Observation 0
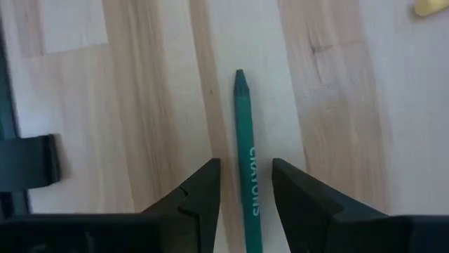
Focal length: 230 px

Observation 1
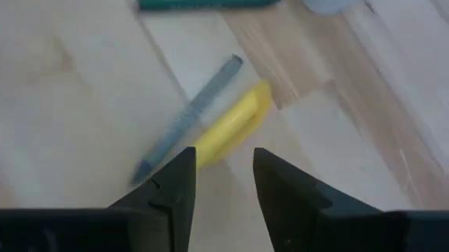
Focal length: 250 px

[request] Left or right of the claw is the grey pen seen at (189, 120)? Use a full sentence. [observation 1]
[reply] To line up with the grey pen seen at (189, 120), the gripper must shift left.
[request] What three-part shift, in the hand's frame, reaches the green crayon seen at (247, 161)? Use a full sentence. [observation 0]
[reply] The TCP reaches the green crayon seen at (247, 161) after a tool-frame translation of 0.0 inches left, 0.1 inches up and 0.0 inches back.
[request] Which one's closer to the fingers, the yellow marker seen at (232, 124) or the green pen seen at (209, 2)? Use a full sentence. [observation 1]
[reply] Of the yellow marker seen at (232, 124) and the green pen seen at (209, 2), the fingers are closer to the yellow marker.
